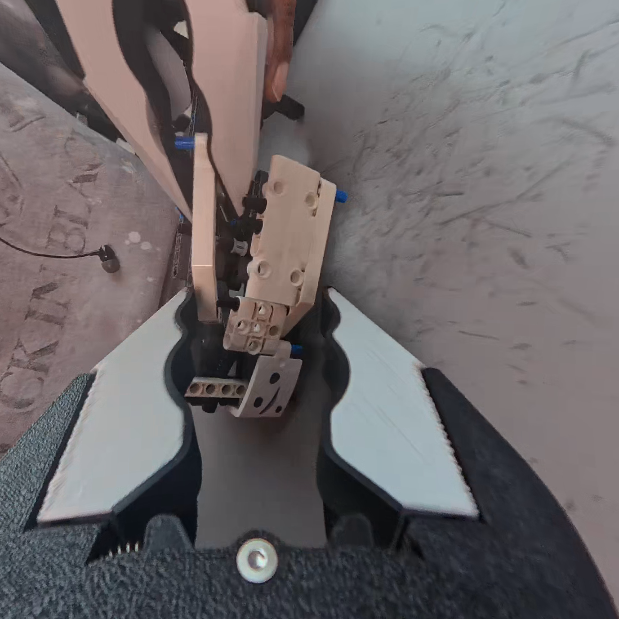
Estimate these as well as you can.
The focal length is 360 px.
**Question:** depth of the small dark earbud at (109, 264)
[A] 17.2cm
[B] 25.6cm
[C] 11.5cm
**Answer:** B

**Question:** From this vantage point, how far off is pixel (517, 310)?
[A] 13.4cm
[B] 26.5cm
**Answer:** A

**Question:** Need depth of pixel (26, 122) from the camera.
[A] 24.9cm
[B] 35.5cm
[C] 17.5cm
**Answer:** A

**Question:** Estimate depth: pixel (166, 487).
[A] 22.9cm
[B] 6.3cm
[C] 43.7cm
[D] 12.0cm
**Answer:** B

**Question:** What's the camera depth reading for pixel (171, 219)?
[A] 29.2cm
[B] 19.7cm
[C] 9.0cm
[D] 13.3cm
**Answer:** A

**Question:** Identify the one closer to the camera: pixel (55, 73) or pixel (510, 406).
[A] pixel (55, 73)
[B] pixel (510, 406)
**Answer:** B

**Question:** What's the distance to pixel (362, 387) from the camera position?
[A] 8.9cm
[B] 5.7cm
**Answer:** A

